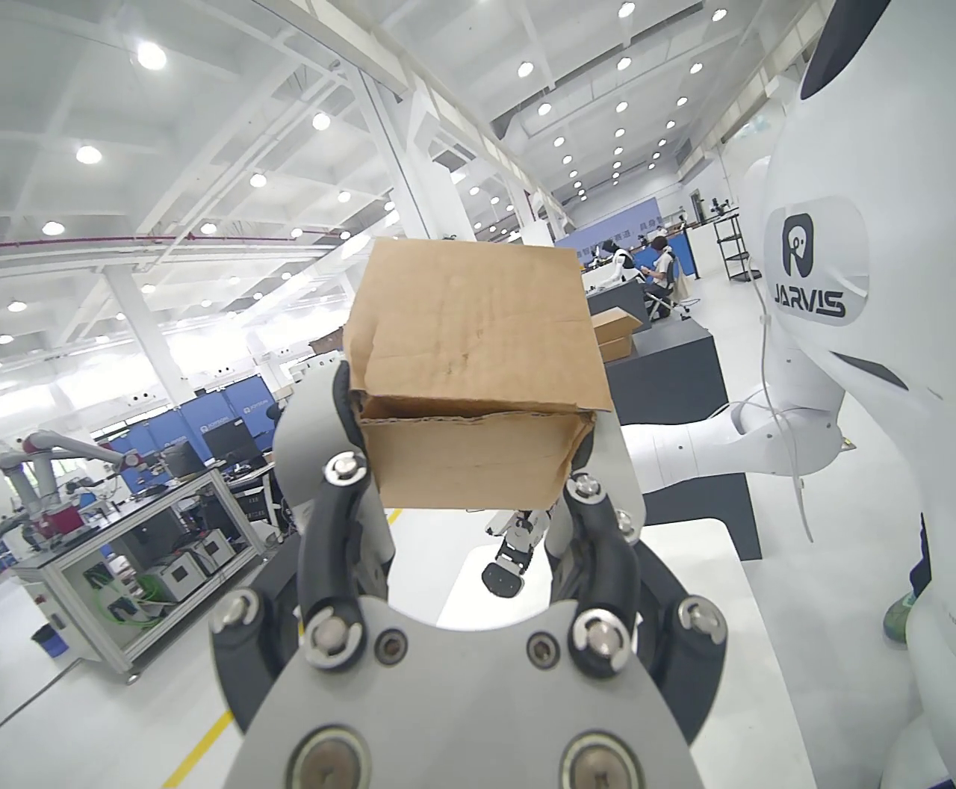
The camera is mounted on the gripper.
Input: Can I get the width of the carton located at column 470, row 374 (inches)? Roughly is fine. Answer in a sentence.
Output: A gripper closing on the carton located at column 470, row 374 needs an opening of about 3 inches.
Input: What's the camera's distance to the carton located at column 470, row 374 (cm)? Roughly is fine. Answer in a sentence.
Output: From the viewpoint of this photo, the carton located at column 470, row 374 is 10 centimetres away.
